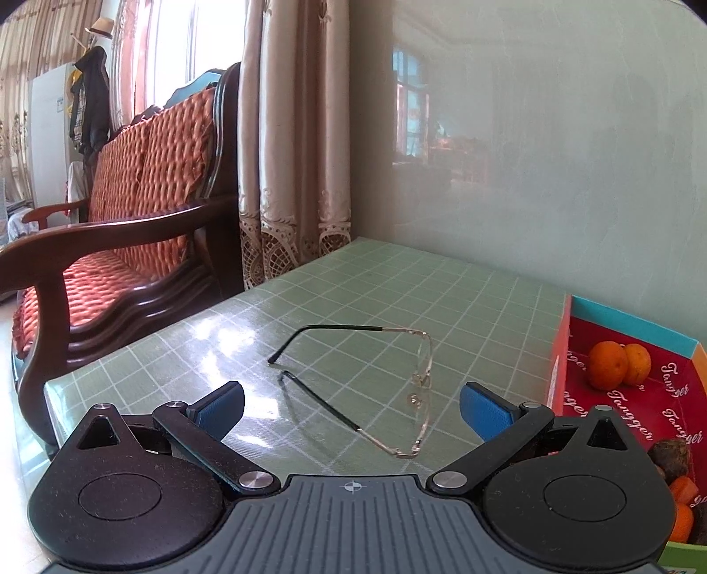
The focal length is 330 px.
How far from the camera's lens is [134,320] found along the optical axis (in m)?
0.563

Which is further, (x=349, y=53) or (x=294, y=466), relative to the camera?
(x=349, y=53)

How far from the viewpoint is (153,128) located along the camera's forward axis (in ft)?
2.684

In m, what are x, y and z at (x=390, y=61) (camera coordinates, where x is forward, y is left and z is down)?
(0.477, -0.068, -0.443)

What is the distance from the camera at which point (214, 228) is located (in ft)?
2.086

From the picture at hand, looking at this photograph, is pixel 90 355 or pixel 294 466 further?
pixel 90 355

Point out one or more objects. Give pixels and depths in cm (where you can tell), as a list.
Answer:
- box (558, 353)
- wooden bench (124, 247)
- curtain (292, 132): 51.3 cm

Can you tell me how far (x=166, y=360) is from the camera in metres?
0.261

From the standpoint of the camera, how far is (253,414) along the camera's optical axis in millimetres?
216

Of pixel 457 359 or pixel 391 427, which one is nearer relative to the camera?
pixel 391 427

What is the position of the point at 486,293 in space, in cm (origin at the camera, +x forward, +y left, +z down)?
(39.8, -17.1, -1.5)

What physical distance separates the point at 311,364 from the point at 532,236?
40.4cm

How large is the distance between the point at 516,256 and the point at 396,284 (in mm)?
231

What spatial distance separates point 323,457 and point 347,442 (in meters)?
0.020

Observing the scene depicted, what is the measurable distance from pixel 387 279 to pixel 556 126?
13.89 inches

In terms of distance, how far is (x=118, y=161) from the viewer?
1035mm

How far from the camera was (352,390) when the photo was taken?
0.797 feet

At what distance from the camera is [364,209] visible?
63.5cm
